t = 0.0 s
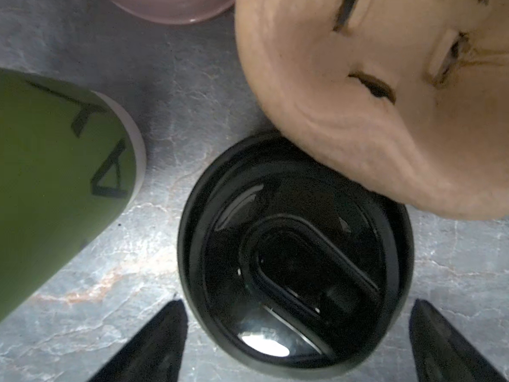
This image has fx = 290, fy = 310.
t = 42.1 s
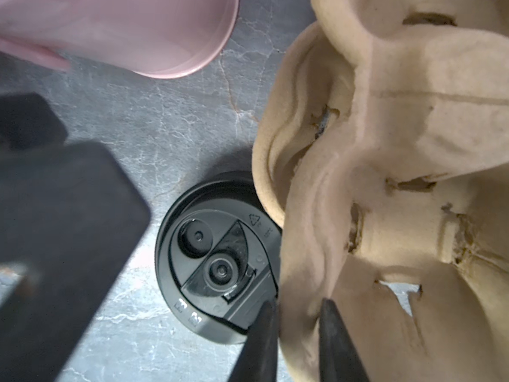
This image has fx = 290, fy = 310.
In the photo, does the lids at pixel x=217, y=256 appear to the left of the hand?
yes
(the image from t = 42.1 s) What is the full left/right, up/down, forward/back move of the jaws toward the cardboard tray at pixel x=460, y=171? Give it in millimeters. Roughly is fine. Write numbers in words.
forty-nine millimetres to the right, forty-five millimetres up and eleven millimetres forward
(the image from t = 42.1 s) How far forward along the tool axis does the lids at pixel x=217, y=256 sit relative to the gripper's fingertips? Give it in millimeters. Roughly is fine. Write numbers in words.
forty-eight millimetres
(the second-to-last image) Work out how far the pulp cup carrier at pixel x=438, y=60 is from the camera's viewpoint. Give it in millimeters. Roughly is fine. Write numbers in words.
one hundred fourteen millimetres
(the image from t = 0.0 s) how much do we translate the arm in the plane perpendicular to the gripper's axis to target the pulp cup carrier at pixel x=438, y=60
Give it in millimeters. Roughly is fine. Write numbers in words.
fifty-seven millimetres to the right and sixty-seven millimetres up
